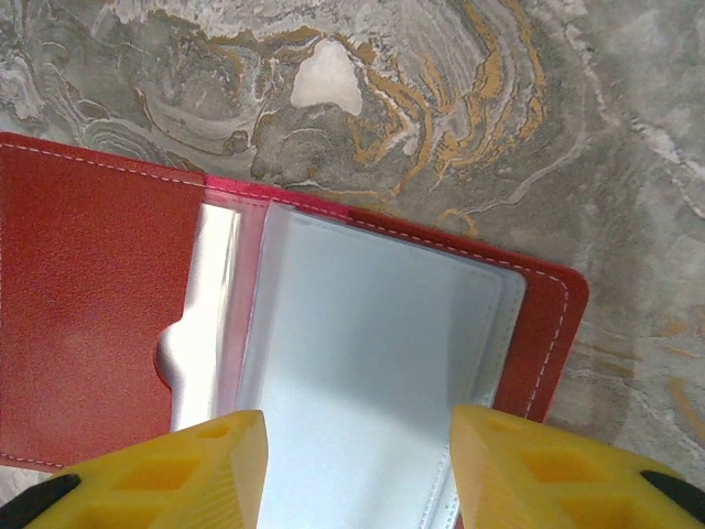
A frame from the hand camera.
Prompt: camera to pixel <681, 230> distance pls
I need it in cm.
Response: Roughly 8.4 cm

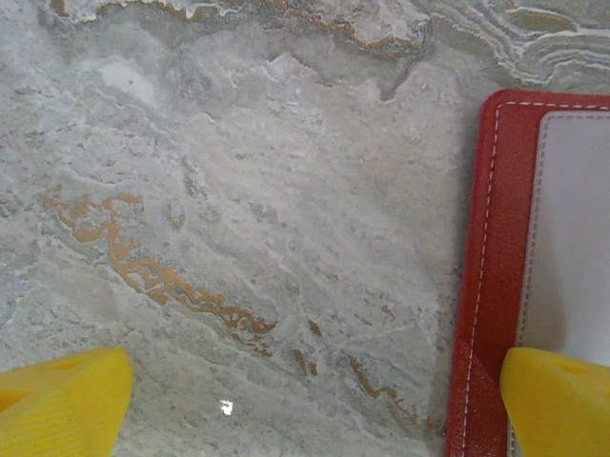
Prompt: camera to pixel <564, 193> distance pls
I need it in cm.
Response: Roughly 9.1 cm

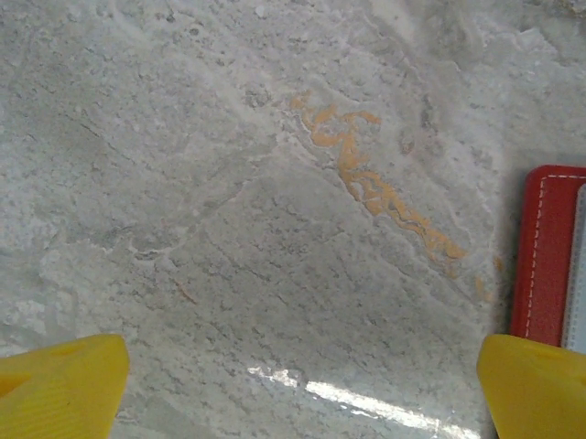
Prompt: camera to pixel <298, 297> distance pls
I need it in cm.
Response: Roughly 11.3 cm

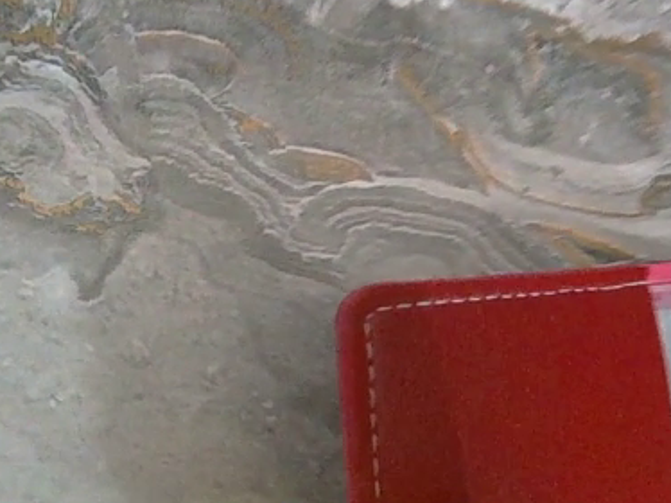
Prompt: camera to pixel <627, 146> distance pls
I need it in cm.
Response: Roughly 13.1 cm

